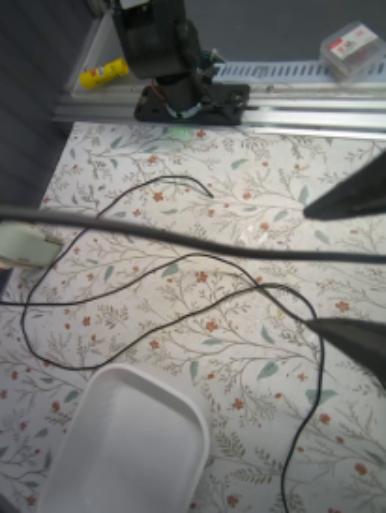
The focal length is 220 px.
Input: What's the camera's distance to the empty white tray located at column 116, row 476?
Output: 0.30 m
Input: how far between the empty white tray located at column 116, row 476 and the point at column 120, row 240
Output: 0.36 m
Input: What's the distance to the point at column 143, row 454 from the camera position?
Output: 0.29 m
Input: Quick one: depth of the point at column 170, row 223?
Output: 0.37 m
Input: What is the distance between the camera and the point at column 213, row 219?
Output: 0.35 m
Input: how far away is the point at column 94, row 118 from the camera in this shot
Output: 0.48 m
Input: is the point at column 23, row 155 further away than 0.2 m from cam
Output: yes
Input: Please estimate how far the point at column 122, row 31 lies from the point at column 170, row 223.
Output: 0.24 m
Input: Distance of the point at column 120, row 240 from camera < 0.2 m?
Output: no
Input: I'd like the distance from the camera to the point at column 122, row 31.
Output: 0.29 m
